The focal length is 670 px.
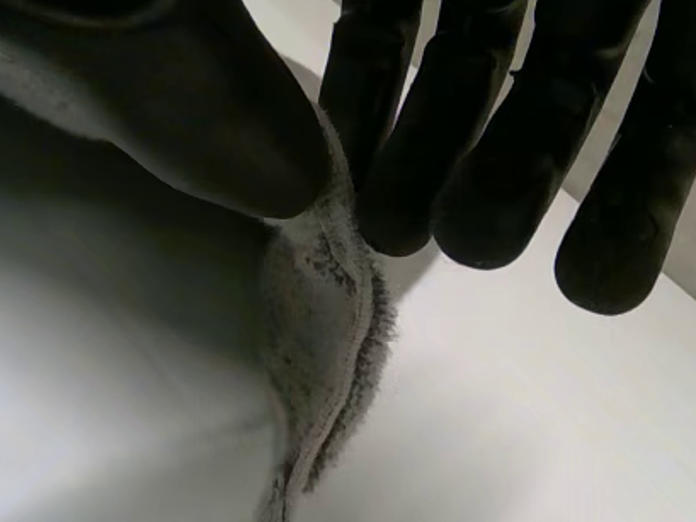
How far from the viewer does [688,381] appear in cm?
43.3

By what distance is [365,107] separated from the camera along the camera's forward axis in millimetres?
143

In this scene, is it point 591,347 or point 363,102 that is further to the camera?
point 591,347

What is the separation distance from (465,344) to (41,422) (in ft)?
0.655

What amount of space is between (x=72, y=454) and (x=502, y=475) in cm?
16.1

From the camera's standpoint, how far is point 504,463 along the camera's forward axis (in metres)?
0.267

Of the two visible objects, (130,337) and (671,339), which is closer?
(130,337)

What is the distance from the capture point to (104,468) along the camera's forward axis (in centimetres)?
18.1

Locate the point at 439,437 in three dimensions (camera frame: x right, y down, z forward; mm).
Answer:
(37, 71, 261)

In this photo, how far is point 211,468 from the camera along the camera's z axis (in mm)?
197

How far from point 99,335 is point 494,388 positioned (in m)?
0.176

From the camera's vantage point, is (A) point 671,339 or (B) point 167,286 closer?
(B) point 167,286

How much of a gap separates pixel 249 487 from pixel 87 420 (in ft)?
0.163

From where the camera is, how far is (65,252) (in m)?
0.237

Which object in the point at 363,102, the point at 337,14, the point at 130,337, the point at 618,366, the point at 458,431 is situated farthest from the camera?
the point at 337,14

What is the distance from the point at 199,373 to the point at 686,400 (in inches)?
12.87

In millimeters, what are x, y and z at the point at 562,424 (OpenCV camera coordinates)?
(103, 78, 311)

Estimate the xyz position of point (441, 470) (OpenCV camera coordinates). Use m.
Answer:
(0.035, 0.079, 0.246)

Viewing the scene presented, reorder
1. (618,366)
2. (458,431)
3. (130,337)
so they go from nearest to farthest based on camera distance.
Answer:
1. (130,337)
2. (458,431)
3. (618,366)

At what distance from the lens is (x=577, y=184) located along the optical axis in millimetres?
671

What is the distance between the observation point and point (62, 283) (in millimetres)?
226

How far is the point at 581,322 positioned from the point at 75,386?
32.3cm

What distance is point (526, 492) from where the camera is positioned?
0.849 feet
